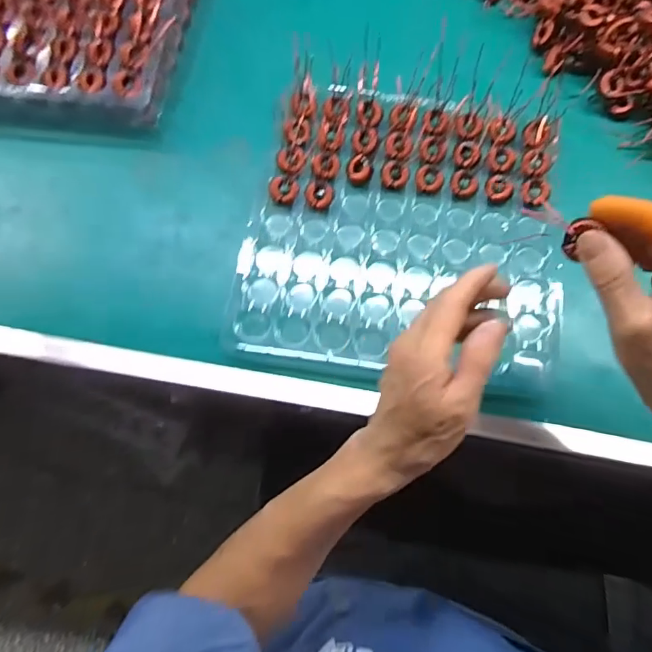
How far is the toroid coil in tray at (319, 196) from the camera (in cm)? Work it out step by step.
Opposite edges: (319, 180), (319, 211)
Actual size ≈ 2.9 cm
Apparent size = 211 − 180 = 31 px
Focal length ≈ 460 px
Depth = focal length × actual size / apparent size = 460 × 2.9 / 31 = 43.0 cm
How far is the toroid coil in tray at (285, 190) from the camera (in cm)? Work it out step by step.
Opposite edges: (268, 190), (299, 190)
Actual size ≈ 2.9 cm
Apparent size = 299 − 268 = 31 px
Depth = focal length × actual size / apparent size = 460 × 2.9 / 31 = 43.0 cm
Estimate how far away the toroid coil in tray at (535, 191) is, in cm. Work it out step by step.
Opposite edges: (520, 193), (550, 193)
Actual size ≈ 2.9 cm
Apparent size = 550 − 520 = 30 px
Depth = focal length × actual size / apparent size = 460 × 2.9 / 30 = 44.5 cm
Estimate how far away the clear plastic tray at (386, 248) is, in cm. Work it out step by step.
Opposite edges: (238, 250), (562, 303)
Actual size ≈ 31.2 cm
Apparent size = √((562 − 238)² + (303 − 250)²) = 328 px
Depth = focal length × actual size / apparent size = 460 × 31.2 / 328 = 43.8 cm
